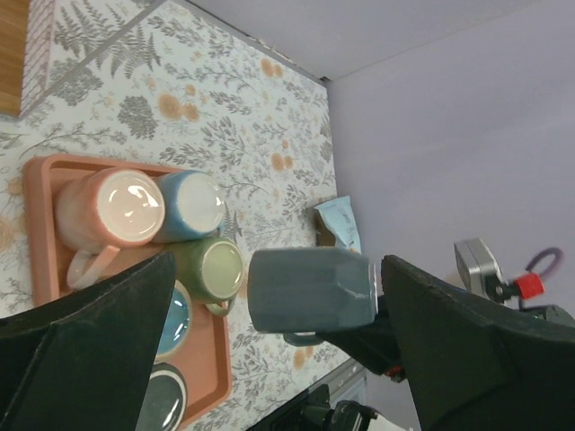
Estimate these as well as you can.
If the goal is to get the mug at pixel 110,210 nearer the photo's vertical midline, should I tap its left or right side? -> left
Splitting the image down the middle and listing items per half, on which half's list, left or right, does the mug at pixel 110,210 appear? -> left
